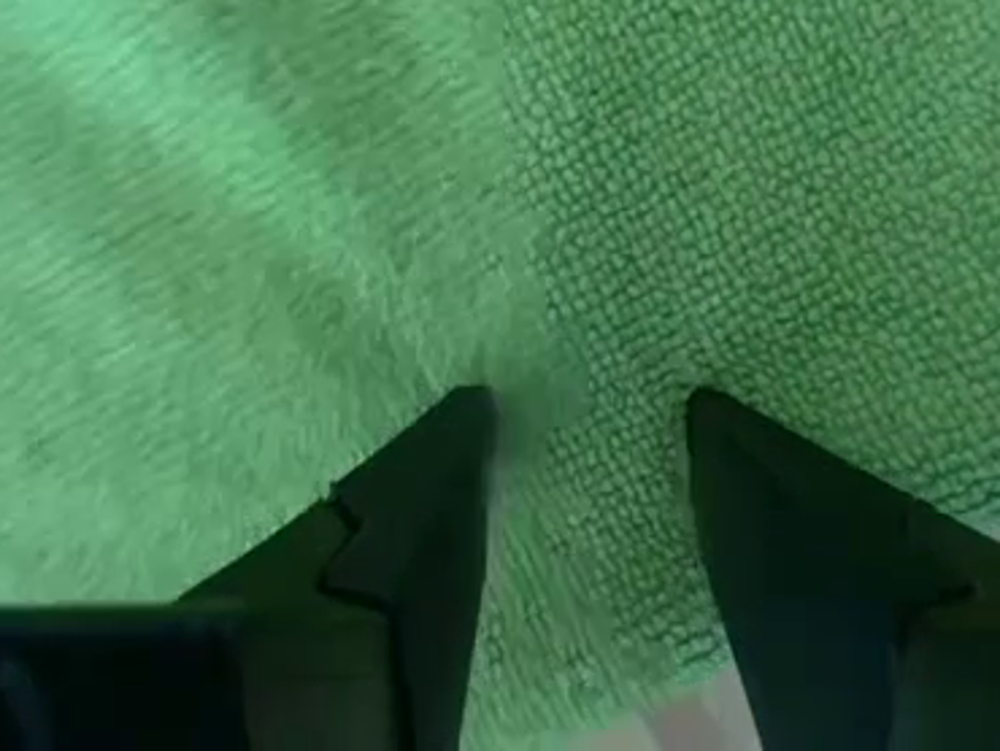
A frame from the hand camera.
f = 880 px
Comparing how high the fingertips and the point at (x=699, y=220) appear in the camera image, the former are lower.
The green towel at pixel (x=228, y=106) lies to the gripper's left.
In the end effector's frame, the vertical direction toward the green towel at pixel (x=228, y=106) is up.
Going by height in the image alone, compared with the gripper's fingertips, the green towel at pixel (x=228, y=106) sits higher.
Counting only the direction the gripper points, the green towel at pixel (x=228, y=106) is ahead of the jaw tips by 1.4 centimeters.
